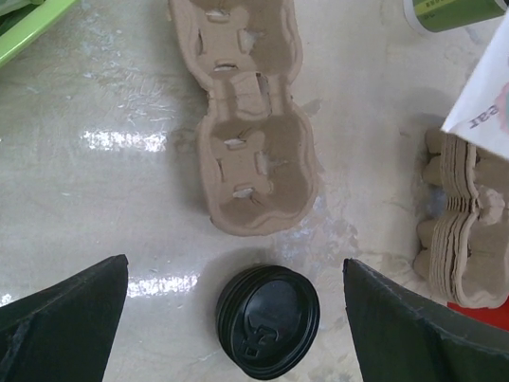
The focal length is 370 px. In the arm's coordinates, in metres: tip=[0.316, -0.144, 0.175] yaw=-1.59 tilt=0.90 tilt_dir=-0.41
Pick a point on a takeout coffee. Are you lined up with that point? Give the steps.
Takeout coffee: pixel (448, 2)
Where the gripper would land if lowered vertically: (152, 228)
Error right in the picture ≈ 0.274 m
Error up in the picture ≈ 0.216 m
Picture right, in the arm's axes = (cos(yaw), sin(yaw)) = (cos(-1.59), sin(-1.59)) = (-0.019, -1.000)
Picture up, in the arm's axes = (-sin(yaw), cos(yaw)) = (1.000, -0.019)
Move = error right · picture right + error up · picture up = 0.274 · (-0.019, -1.000) + 0.216 · (1.000, -0.019) = (0.211, -0.278) m
New position = tip + move = (0.316, -0.144) + (0.211, -0.278) = (0.527, -0.422) m
Length of the move = √(0.211² + (-0.278)²) = 0.349 m
Lined up (within 0.02 m)? 0.349 ≥ 0.02, so no
